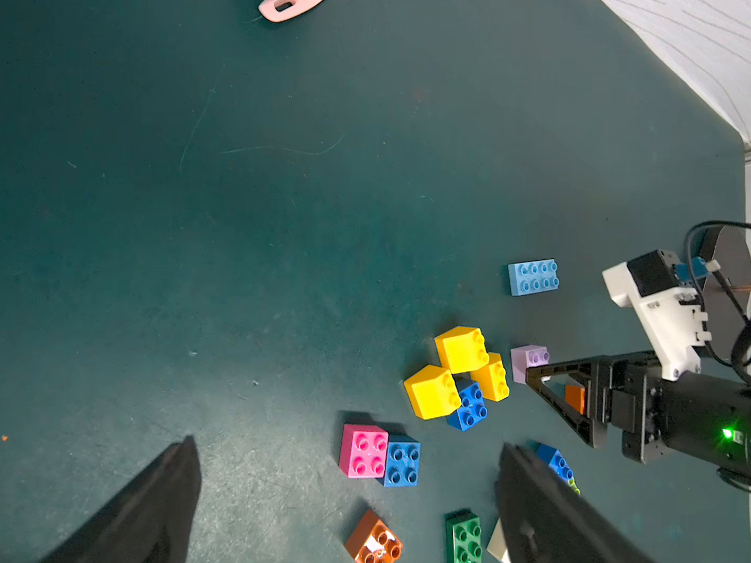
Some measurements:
Would the gripper have to move left or right to meet the orange brick seen at (374, 546)?
=> Right.
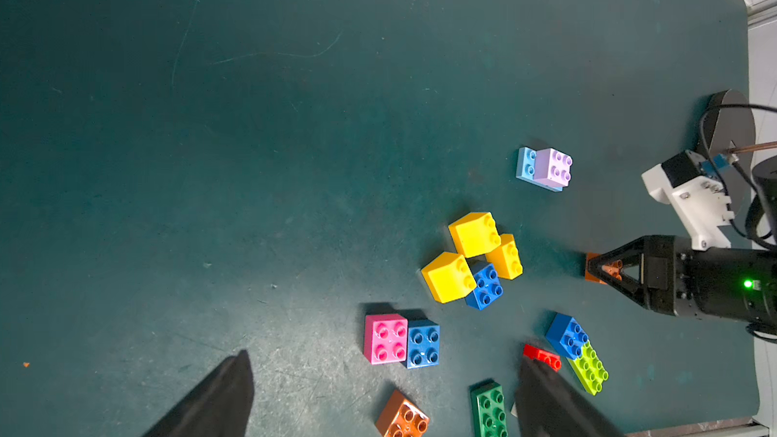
Would the gripper have to move left or right to meet the lilac square brick seen at (554, 163)?
=> Right.
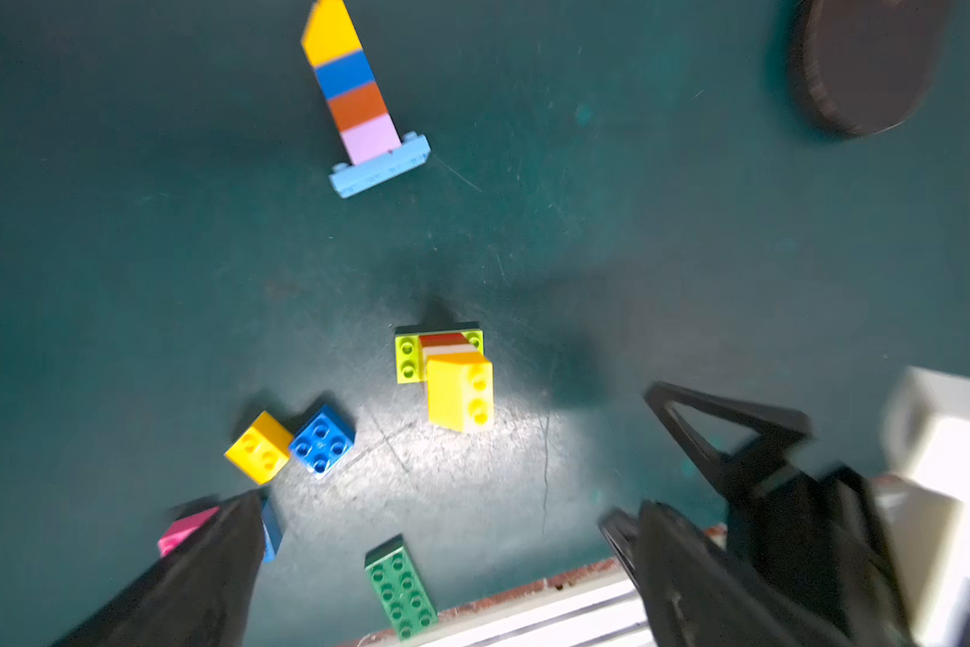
Would the gripper have to move left or right to meet the pink brick seen at (371, 138)?
=> Left.
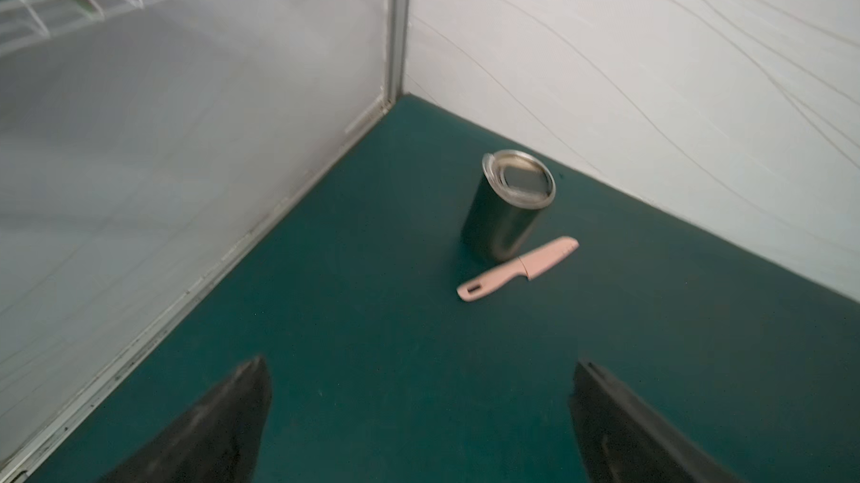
Would the gripper have to move left or right to meet the pink knife?
=> Right.
